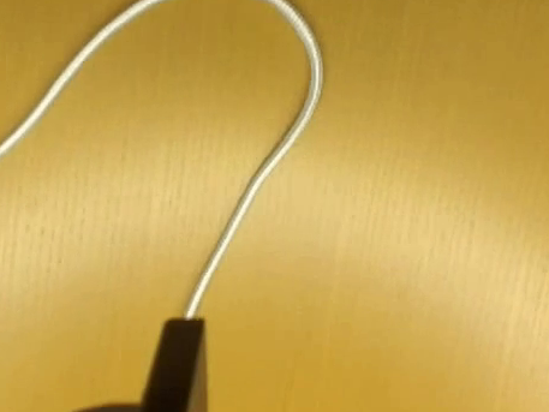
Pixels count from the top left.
Checking: how far is point 282,333 from my camera right now in centimetres? Round it. Say it as you would aloud.
Fifty-one centimetres
Distance from camera to point 436,184: does it exceed 100 centimetres? Yes or no?
No
In this picture, how far from the camera is point 107,97 in centimetres? Round it. Say it as you would aloud.
Forty-seven centimetres
Need depth of point 162,96 from the camera. I need it in centimetres. Round it. Say it as you would aloud.
Forty-seven centimetres
Find the real distance, not the image one, between point 162,96 and point 282,333. I need it in centimetres. Round it. Say it as you would aloud.
Fifteen centimetres
How far from the camera would you say point 178,293 is in centimetres? Round it. Say it as you would aloud.
Fifty centimetres
What distance is there between point 178,293 and point 88,27 in centimetres? Round it. Say it as you would aloud.
Fifteen centimetres
How far is point 88,27 from me, looking through this camera in centimetres? Round it. Say it as you would aloud.
Forty-six centimetres
